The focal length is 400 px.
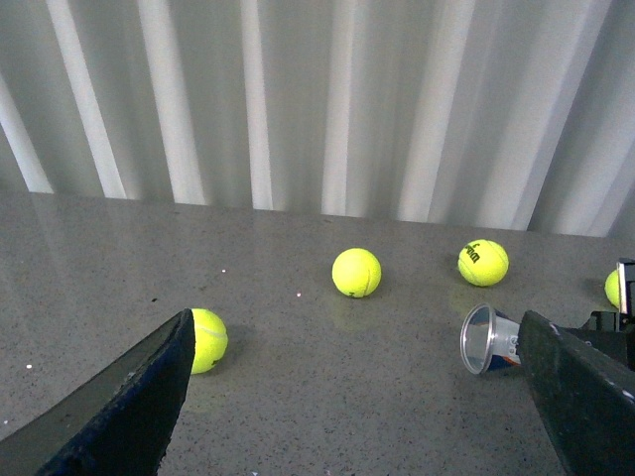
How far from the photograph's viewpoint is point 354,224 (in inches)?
29.02

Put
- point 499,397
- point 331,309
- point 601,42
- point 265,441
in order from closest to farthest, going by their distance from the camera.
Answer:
point 265,441 < point 499,397 < point 331,309 < point 601,42

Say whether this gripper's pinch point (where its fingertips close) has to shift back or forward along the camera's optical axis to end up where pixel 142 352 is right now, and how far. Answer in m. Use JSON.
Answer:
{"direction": "back", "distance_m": 0.021}

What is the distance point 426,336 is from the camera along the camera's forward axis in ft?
1.62

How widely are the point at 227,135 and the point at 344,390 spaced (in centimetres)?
50.7

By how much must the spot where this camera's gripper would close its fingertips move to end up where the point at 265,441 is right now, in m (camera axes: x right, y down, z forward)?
(-0.057, 0.162, 0.263)

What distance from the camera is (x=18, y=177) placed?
2.579 feet

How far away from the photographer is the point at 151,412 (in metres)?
0.08

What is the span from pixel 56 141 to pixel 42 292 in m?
0.38

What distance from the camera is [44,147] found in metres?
0.76

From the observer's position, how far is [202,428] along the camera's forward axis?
372mm

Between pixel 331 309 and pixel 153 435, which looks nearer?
pixel 153 435

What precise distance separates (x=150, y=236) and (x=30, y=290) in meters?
0.19

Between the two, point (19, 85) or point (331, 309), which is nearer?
point (331, 309)

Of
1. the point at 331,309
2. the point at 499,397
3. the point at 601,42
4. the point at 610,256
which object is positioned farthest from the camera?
the point at 610,256

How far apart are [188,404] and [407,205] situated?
1.690ft

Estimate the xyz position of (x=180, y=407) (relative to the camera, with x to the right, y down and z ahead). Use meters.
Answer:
(-0.032, 0.038, 0.092)

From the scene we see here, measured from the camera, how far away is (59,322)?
48.0cm

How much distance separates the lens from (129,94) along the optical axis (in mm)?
705

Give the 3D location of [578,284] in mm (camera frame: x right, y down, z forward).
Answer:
(406, 62, 610)

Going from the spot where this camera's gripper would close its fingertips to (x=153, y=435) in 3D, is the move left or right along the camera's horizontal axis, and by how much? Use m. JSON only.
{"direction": "left", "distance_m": 0.042}

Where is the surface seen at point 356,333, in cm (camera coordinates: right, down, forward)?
(4.9, 11.1, 49.2)

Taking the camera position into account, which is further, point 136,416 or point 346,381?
point 346,381

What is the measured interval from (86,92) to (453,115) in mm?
618

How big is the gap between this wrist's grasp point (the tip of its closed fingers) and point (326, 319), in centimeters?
41.5

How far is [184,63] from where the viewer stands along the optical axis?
0.64 meters

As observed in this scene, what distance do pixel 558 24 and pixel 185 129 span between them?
60.9cm
